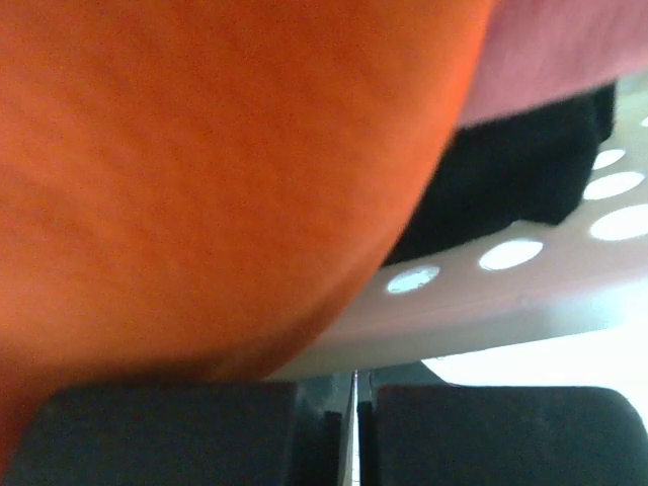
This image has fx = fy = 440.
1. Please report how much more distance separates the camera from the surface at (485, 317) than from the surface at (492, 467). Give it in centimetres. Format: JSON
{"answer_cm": 5.0}
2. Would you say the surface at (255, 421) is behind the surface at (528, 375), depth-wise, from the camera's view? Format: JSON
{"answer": false}
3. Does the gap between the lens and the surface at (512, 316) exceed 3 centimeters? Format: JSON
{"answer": true}
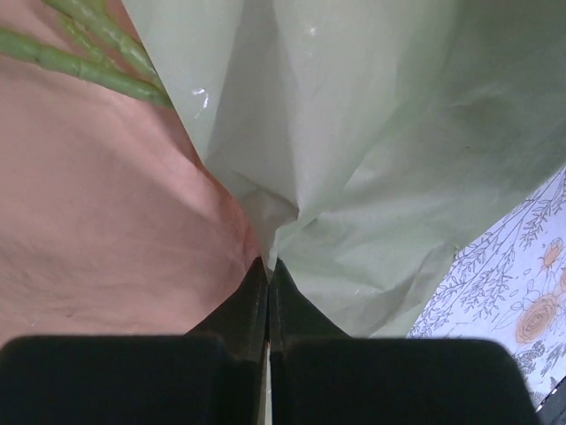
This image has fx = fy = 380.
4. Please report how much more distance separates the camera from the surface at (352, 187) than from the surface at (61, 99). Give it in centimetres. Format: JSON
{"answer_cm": 4.4}
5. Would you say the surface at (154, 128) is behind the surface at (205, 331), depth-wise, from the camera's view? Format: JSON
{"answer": true}
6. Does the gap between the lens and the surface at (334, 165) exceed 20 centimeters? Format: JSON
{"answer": false}
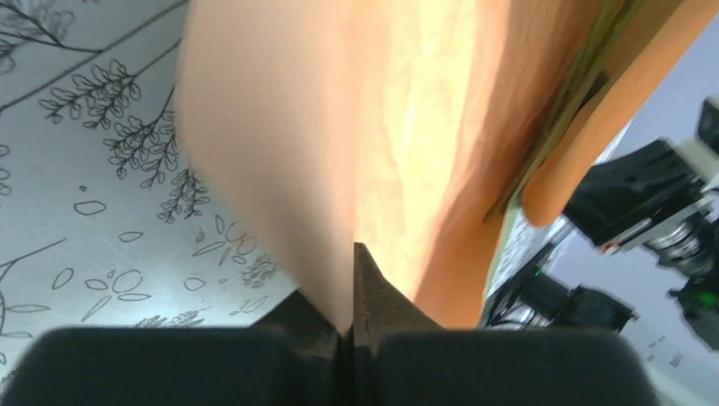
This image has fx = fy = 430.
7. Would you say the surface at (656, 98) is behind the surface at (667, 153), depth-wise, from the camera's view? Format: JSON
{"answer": true}
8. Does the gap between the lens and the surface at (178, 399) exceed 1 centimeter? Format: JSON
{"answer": true}
